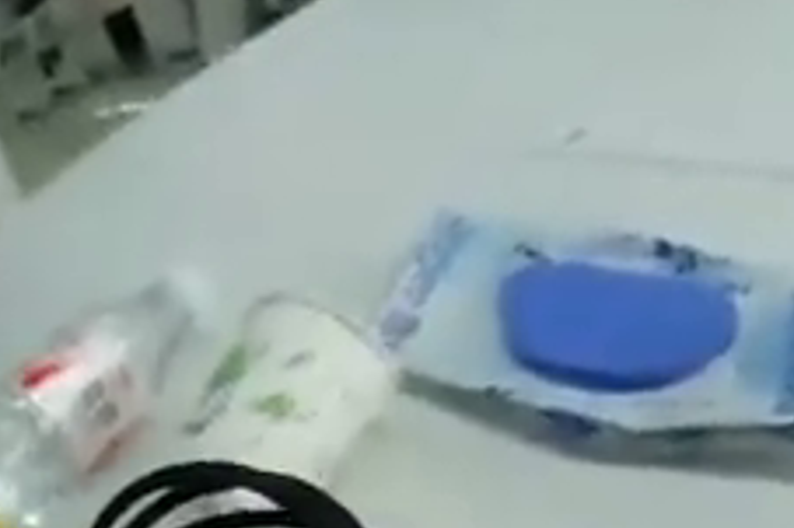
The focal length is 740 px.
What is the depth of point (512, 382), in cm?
30.4
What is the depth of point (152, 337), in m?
0.35
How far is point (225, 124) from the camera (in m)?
0.66
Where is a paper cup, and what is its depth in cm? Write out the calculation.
Pixel: (302, 379)
Edges: (225, 361), (359, 437)
Apparent size = sqrt((359 - 225)^2 + (437 - 361)^2) = 154 px
Actual size: about 5.8 cm
Distance from the camera = focal length * actual size / apparent size = 740 * 5.8 / 154 = 27.9 cm
